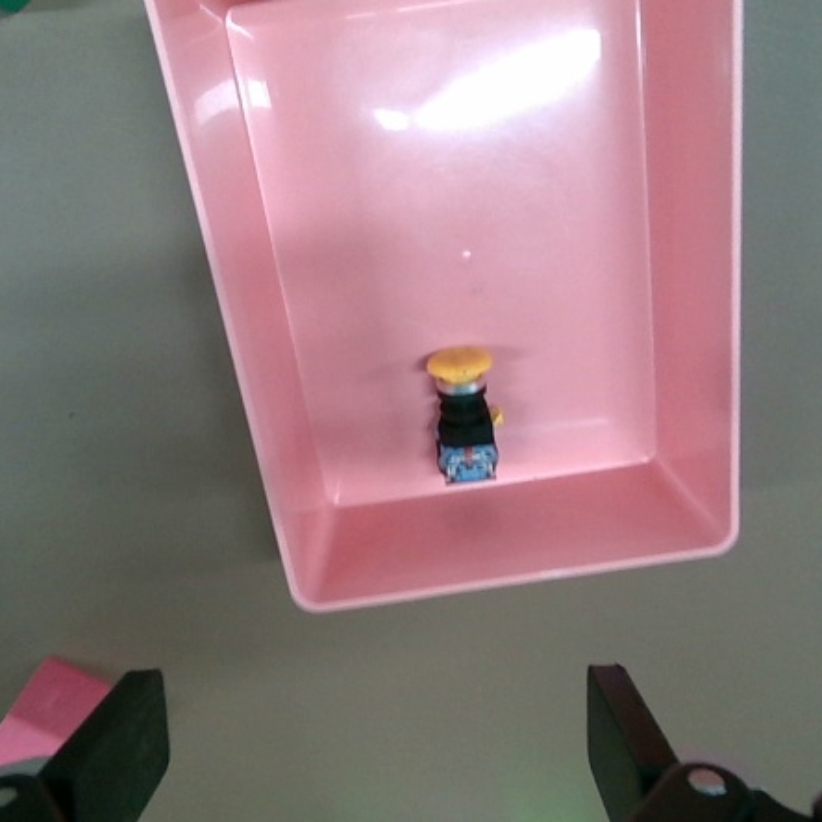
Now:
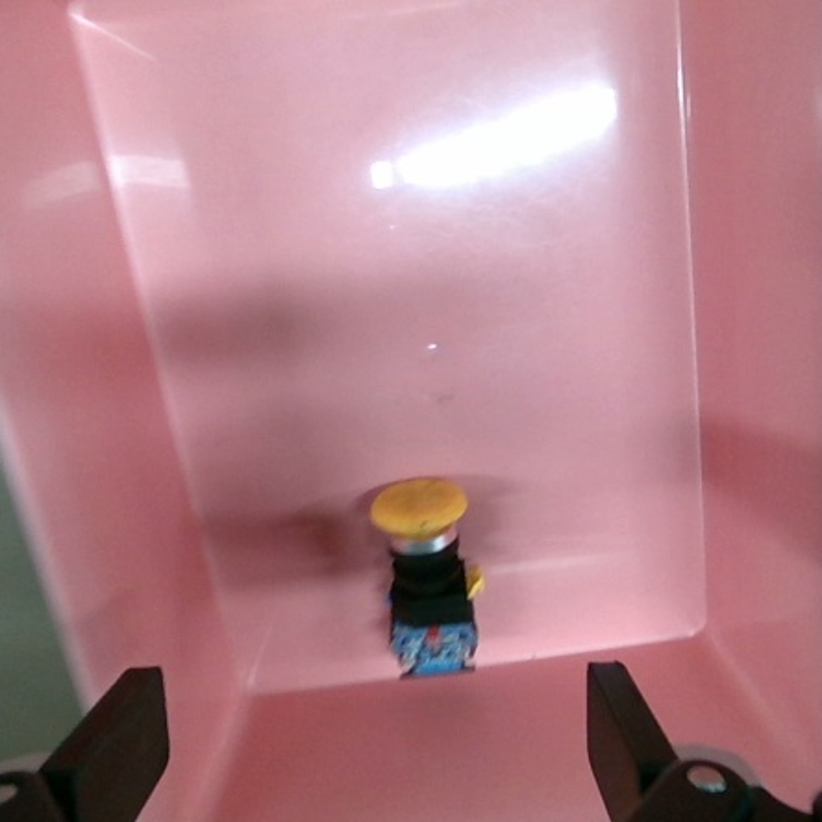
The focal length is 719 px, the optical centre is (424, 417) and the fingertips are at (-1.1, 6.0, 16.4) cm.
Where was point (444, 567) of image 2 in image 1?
[476, 405]
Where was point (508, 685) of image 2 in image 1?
[518, 494]
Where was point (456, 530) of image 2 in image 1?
[484, 379]
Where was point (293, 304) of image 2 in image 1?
[373, 225]
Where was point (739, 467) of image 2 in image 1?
[674, 340]
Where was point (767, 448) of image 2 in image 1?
[690, 322]
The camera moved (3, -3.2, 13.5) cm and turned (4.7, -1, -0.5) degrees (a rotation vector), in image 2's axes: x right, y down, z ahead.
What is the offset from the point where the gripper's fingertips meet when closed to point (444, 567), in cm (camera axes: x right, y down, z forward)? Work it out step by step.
In image 1: (476, 405)
Lens distortion: small
Corrected for the turn = (476, 405) rotated by (-4.7, 1, 0.5) degrees = (489, 465)
Parallax in y = 465 − 567 = -102 px
Pixels from centre = 465 − 417 = 48 px
Depth = (focal length × move down − pixels from centre × move ahead) / parallax = (719 × (-3.2) − 48 × 13.5) / (-102) = (-2300.8 − 648) / (-102) = -2948.8 / (-102) = 28.9 cm
Right of the camera = (x − centre x) × depth / focal length = (444 − 424) × 28.9 / 719 = 0.8 cm
Down from the camera = (y − centre y) × depth / focal length = (567 − 417) × 28.9 / 719 = 6.0 cm
From the fingertips = (right, down, depth) − fingertips = (0.8, 6.0, 28.9) − (-1.1, 6.0, 16.4) = (1.9, 0.0, 12.5) cm
Is that point where the fingertips would close? no
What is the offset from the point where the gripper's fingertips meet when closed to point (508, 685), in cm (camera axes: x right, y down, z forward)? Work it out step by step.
In image 1: (518, 494)
Lens distortion: small
Corrected for the turn = (518, 494) rotated by (-4.7, 1, 0.5) degrees = (531, 555)
Parallax in y = 555 − 685 = -130 px
Pixels from centre = 555 − 417 = 138 px
Depth = (focal length × move down − pixels from centre × move ahead) / parallax = (719 × (-3.2) − 138 × 13.5) / (-130) = (-2300.8 − 1863) / (-130) = -4163.8 / (-130) = 32.0 cm
Right of the camera = (x − centre x) × depth / focal length = (508 − 424) × 32.0 / 719 = 3.7 cm
Down from the camera = (y − centre y) × depth / focal length = (685 − 417) × 32.0 / 719 = 11.9 cm
From the fingertips = (right, down, depth) − fingertips = (3.7, 11.9, 32.0) − (-1.1, 6.0, 16.4) = (4.8, 5.9, 15.6) cm
Is that point where the fingertips would close? no
